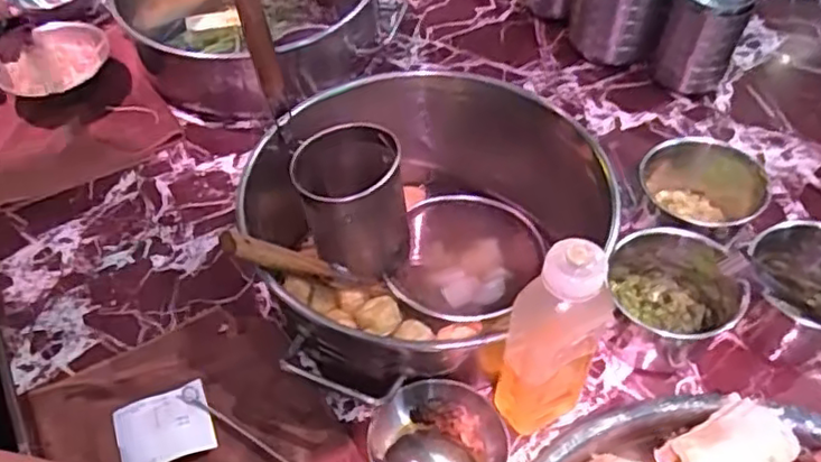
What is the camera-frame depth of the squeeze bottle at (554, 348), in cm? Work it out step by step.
Opposite edges: (592, 242), (512, 430)
Physical size parallel to the image plane ~ 16.1 cm
Size in the image = sqrt((592 - 512)**2 + (430 - 242)**2) = 204 px
Focal length ~ 700 px
Depth = focal length * physical size / size in the image = 700 * 16.1 / 204 = 55.2 cm
